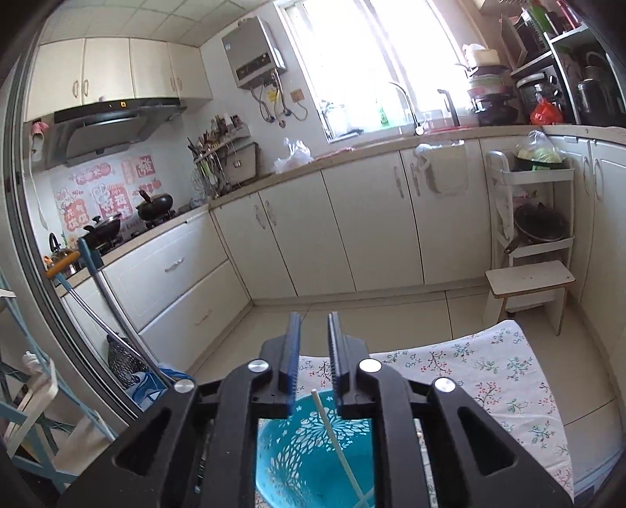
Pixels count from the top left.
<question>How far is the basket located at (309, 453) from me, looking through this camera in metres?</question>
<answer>0.194</answer>
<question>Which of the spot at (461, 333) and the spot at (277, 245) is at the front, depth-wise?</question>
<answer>spot at (461, 333)</answer>
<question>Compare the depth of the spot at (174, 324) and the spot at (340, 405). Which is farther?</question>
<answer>spot at (174, 324)</answer>
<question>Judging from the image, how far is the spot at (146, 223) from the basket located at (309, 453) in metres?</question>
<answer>1.547</answer>
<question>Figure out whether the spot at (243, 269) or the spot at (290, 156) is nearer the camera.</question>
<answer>spot at (290, 156)</answer>
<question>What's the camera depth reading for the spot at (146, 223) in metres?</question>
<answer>1.237</answer>
